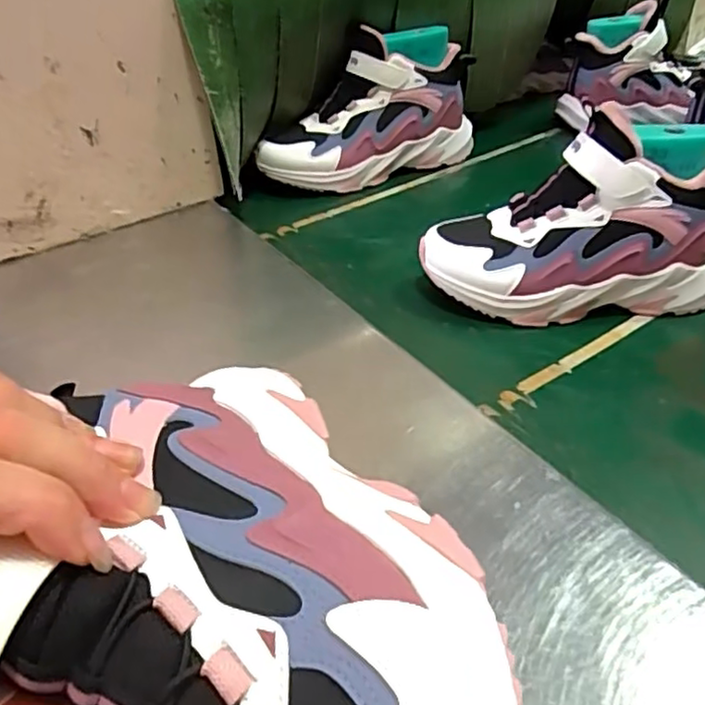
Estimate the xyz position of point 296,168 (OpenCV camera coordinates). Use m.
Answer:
(-0.062, -0.204, 0.692)

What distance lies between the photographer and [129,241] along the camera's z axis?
606mm

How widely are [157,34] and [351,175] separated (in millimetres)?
244

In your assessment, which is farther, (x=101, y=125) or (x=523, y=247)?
(x=101, y=125)

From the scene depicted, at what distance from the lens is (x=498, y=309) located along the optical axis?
1.621 ft

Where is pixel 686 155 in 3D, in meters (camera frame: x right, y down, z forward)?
(0.237, -0.141, 0.448)

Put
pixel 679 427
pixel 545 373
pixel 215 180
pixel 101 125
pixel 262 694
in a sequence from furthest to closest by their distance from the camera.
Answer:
1. pixel 215 180
2. pixel 101 125
3. pixel 545 373
4. pixel 679 427
5. pixel 262 694

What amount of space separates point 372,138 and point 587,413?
1.333 feet

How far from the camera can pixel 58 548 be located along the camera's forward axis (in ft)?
0.597

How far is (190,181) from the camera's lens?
629mm

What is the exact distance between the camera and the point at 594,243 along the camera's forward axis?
1.547ft

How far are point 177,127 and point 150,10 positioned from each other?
0.343 feet

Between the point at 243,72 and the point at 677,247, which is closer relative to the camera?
the point at 677,247

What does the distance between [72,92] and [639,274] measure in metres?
0.485

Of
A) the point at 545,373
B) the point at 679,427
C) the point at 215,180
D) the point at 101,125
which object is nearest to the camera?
the point at 679,427

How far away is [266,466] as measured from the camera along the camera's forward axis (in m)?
0.233

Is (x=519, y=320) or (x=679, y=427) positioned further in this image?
(x=519, y=320)

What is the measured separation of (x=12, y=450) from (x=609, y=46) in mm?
822

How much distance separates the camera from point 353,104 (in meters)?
0.688

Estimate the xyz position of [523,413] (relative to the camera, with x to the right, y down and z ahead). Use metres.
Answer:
(0.110, 0.037, 0.426)

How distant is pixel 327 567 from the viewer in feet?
0.645

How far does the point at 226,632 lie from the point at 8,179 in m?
0.487

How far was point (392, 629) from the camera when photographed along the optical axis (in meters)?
0.180
